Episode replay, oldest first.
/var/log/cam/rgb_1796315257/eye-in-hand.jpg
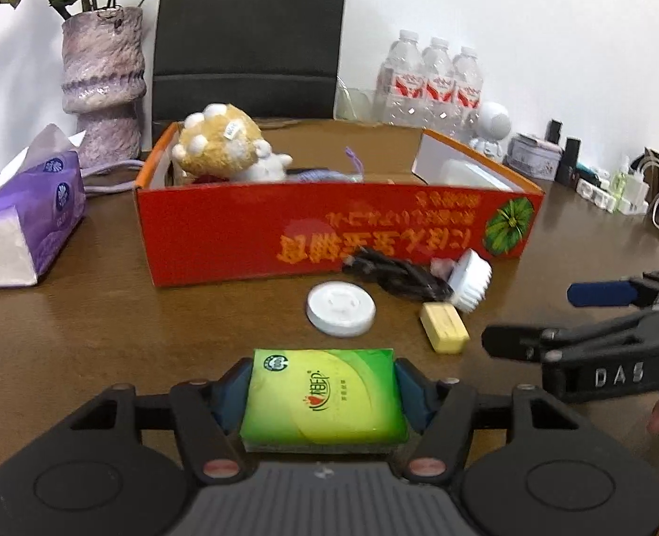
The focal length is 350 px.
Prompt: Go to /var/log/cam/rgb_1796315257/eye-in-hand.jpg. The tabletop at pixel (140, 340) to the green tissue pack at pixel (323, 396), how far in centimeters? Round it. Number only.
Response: 12

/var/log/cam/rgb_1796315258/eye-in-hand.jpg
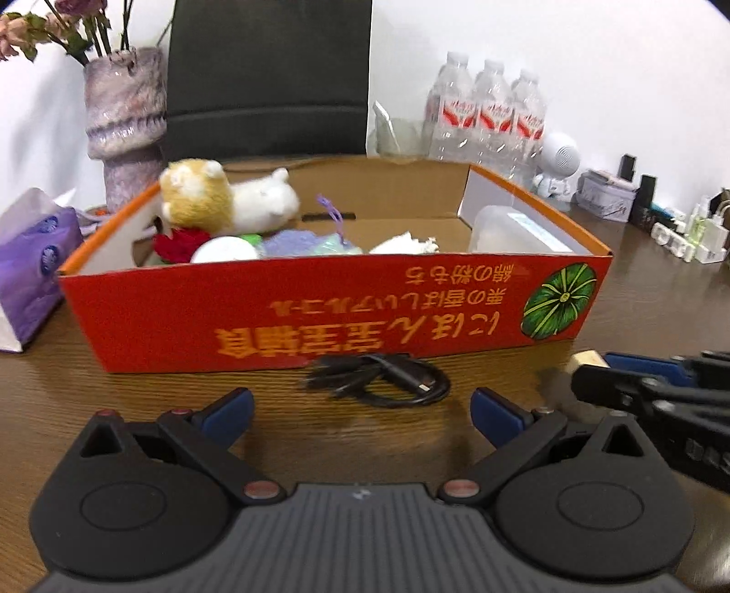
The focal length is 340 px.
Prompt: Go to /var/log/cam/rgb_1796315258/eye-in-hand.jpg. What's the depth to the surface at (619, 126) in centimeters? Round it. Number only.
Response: 47

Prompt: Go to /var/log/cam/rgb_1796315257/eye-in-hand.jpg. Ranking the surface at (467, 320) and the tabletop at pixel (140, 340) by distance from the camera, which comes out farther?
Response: surface at (467, 320)

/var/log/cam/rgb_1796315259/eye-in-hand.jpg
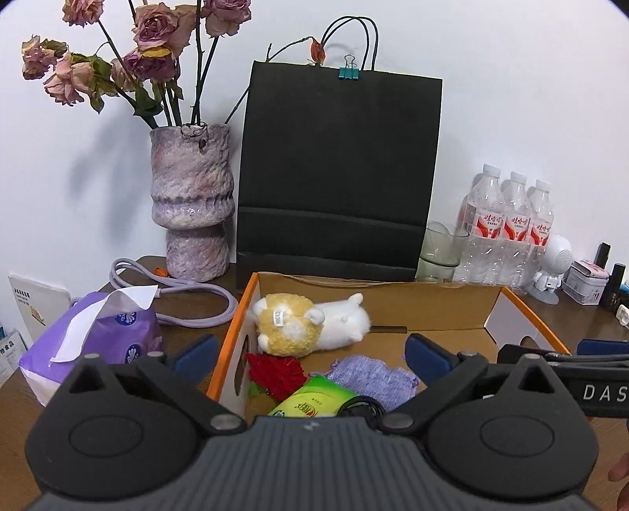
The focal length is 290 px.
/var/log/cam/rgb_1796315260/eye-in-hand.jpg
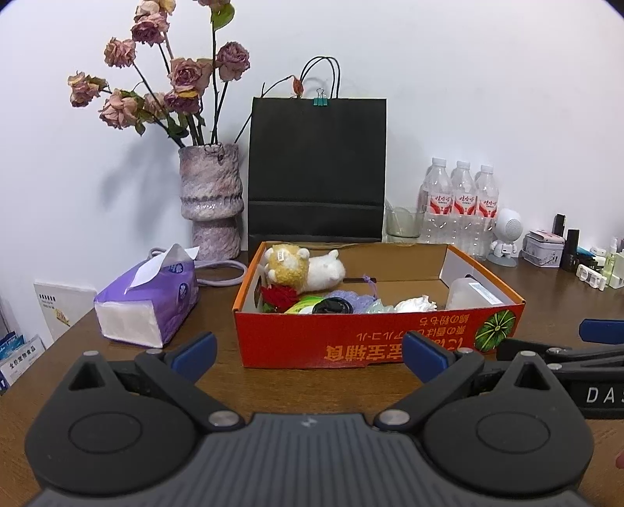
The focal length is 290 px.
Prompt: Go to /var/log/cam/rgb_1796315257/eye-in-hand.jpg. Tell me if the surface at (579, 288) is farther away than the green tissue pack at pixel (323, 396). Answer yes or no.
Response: Yes

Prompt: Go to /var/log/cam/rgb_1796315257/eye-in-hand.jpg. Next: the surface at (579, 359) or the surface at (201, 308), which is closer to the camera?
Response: surface at (579, 359)

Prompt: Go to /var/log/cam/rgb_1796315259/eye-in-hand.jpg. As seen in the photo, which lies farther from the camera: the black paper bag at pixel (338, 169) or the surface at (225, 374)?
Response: black paper bag at pixel (338, 169)

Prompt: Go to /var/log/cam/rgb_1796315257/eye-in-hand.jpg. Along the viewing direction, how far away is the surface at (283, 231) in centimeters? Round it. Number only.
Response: 22

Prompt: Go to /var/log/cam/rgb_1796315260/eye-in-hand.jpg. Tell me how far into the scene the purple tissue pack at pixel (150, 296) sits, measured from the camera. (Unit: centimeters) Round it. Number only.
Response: 29

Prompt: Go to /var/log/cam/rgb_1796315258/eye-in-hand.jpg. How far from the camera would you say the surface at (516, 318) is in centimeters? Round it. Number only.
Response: 19

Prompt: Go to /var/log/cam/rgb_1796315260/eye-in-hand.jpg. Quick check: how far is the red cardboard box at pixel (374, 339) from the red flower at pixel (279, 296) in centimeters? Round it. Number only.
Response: 15

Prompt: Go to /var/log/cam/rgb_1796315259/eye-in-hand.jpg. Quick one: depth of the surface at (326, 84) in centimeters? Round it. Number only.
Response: 32

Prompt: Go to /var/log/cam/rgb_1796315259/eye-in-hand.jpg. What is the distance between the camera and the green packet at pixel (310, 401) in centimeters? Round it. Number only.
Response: 21

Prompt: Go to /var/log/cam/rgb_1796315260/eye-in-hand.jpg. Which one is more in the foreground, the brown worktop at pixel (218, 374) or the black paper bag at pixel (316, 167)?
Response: brown worktop

